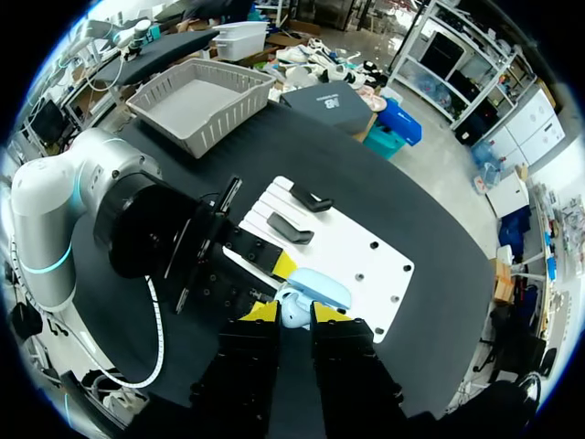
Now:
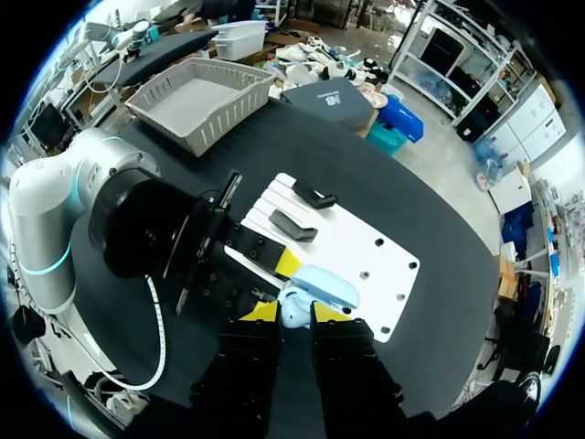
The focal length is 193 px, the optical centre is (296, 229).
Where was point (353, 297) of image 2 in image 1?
[346, 299]
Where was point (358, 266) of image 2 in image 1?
[353, 268]
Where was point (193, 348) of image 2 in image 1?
[191, 347]
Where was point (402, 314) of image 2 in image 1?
[396, 315]
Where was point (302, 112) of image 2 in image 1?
[300, 116]
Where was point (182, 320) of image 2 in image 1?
[181, 319]
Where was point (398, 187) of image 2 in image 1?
[394, 191]
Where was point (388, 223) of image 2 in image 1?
[383, 227]
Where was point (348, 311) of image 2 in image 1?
[343, 312]
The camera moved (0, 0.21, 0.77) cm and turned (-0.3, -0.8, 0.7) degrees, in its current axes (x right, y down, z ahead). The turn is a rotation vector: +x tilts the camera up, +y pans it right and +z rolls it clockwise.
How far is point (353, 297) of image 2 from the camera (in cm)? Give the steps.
Match in image 1: (346, 299)
Lens distortion: small
Without the rotation = (346, 299) rotated by (0.3, 0.8, -0.7) degrees = (350, 297)
Disparity in x = 350 − 353 = -3 px, too small to triangulate
Depth ≈ 11.1 cm
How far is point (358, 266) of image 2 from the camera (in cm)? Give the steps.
Match in image 1: (353, 268)
Lens distortion: small
Without the rotation = (353, 268) rotated by (0.3, 0.8, -0.7) degrees = (356, 266)
Disparity in x = 356 − 358 = -2 px, too small to triangulate
Depth ≈ 28.2 cm
